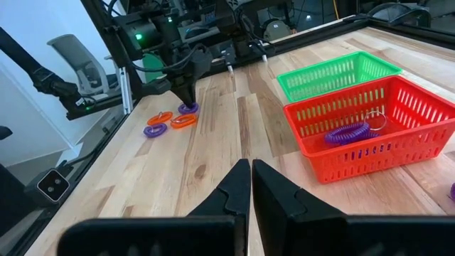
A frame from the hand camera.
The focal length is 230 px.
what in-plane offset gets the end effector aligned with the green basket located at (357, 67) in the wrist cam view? 210 mm to the right; 16 mm up.
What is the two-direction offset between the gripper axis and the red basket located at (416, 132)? 170 mm to the right; 25 mm down.
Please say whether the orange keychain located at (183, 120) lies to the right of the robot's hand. No.
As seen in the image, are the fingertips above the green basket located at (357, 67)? No.
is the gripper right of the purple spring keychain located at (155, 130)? Yes.
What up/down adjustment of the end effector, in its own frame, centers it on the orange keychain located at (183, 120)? 108 mm down.
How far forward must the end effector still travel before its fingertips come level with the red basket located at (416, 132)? ~110 mm.
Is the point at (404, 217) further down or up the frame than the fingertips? Down.
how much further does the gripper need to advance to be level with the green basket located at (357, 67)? ~310 mm.
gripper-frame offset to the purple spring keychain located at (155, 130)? 177 mm to the left; 130 mm down; 388 mm forward.
